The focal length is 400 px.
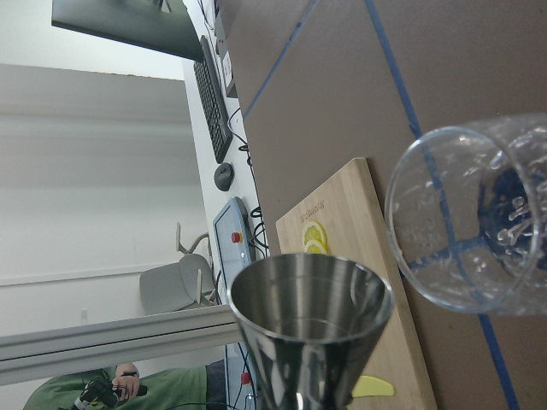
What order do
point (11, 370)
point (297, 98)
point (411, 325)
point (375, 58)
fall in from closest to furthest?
point (411, 325) → point (375, 58) → point (11, 370) → point (297, 98)

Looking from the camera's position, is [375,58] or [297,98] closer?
[375,58]

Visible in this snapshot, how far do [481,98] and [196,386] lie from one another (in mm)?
1428

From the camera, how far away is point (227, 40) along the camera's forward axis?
2.924ft

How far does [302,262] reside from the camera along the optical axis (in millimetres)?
210

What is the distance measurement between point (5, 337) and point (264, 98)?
1.766 feet

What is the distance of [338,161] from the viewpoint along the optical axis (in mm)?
530

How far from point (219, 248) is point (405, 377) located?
0.89m

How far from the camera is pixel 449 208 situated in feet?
0.55

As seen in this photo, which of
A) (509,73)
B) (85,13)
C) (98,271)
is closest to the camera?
(509,73)

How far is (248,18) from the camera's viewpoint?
0.78 m

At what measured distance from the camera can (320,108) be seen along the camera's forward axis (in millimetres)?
562

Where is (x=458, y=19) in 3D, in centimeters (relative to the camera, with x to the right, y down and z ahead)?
(16.5, -16.8, 35.4)

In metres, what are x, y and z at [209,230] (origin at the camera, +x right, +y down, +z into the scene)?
(-0.229, 0.082, 1.419)

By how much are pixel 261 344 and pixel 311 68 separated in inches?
19.38

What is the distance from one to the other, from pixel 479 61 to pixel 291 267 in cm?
26.1

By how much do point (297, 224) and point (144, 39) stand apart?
0.58m

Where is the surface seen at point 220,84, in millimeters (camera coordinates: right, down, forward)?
(-169, -387, 1248)

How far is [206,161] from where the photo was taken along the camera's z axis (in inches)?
55.96

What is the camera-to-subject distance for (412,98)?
1.336ft

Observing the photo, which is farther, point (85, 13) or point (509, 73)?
point (85, 13)

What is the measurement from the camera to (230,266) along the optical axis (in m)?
1.16

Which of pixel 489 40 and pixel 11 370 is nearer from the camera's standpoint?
pixel 489 40
